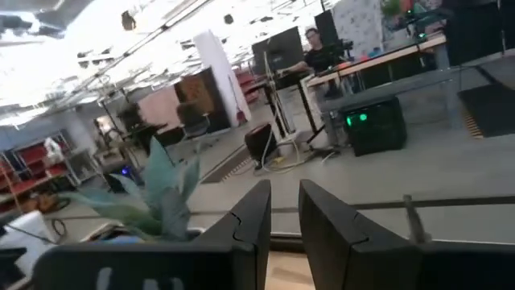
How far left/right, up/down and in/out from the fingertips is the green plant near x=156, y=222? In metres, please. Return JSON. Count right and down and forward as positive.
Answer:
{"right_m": -0.152, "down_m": 0.164, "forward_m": 0.198}
